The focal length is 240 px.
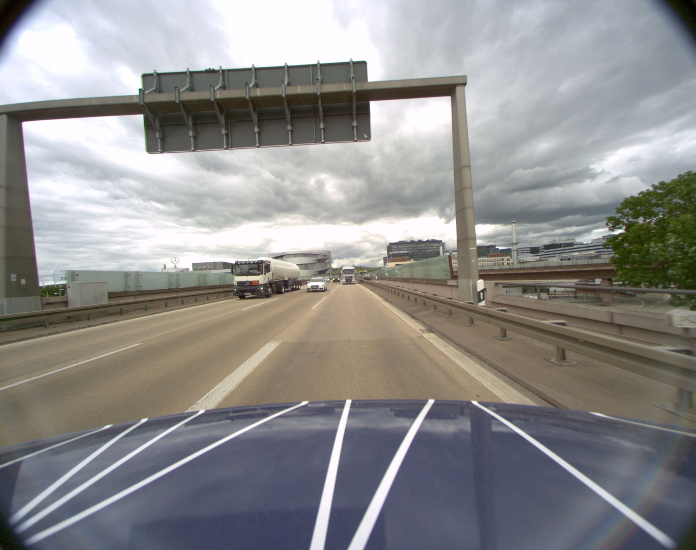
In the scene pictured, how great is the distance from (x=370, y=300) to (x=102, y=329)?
11.8 meters

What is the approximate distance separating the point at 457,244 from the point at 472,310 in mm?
2977

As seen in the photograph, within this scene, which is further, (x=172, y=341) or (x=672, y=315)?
(x=672, y=315)

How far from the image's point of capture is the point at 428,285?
12.5m

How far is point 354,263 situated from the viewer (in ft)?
168

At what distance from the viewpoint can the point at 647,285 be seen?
22485mm

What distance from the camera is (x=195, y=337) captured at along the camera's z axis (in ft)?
23.7

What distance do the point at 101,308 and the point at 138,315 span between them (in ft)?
6.78

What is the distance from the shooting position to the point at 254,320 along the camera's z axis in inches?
383

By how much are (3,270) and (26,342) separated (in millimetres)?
2872

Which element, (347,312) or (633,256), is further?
(633,256)

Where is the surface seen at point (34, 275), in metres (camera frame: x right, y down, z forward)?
(-11.04, -0.09, 8.58)

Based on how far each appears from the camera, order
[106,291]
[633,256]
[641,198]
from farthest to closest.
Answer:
[641,198]
[633,256]
[106,291]

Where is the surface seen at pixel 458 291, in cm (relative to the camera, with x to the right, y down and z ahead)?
(405, 50, 908)

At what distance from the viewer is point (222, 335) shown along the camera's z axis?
7.31 meters

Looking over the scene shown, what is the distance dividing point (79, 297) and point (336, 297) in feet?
42.0

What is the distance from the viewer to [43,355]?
5.84m

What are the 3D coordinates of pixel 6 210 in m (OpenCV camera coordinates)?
(-11.20, -2.20, 7.99)

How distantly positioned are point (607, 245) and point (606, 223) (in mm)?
2392

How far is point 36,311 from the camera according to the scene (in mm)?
8557

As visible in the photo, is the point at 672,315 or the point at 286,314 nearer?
the point at 286,314

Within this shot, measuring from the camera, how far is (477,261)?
764 centimetres

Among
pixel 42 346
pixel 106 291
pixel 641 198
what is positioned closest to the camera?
pixel 42 346
